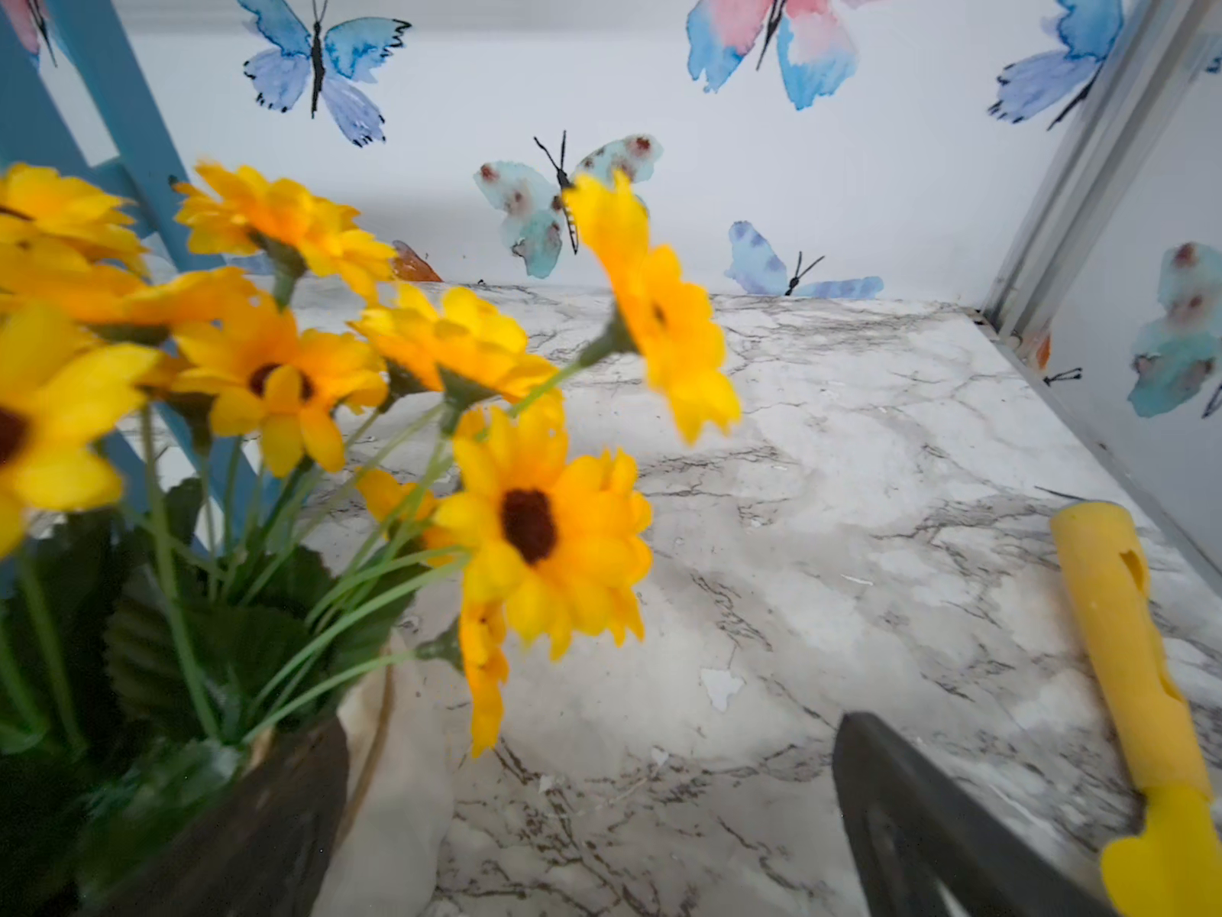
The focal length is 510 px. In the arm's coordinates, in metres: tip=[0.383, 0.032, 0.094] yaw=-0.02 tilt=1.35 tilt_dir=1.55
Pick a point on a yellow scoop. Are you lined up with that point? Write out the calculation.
Yellow scoop: at (1172, 873)
Going straight down, the gripper lands at: (580, 888)
Gap right in the picture ≈ 0.167 m
Gap up in the picture ≈ 0.001 m
Picture right, in the arm's axes = (cos(yaw), sin(yaw)) = (cos(-0.02), sin(-0.02)) = (1.000, -0.020)
Picture up, in the arm's axes = (-sin(yaw), cos(yaw)) = (0.020, 1.000)
Move = gap right × picture right + gap up × picture up = 0.167 × (1.000, -0.020) + 0.001 × (0.020, 1.000) = (0.167, -0.002) m
Target = tip + move = (0.383, 0.032) + (0.167, -0.002) = (0.550, 0.030) m
Distance to move = √(0.167² + (-0.002)²) = 0.167 m
Lined up (within 0.02 m)? 0.167 ≥ 0.02, so no
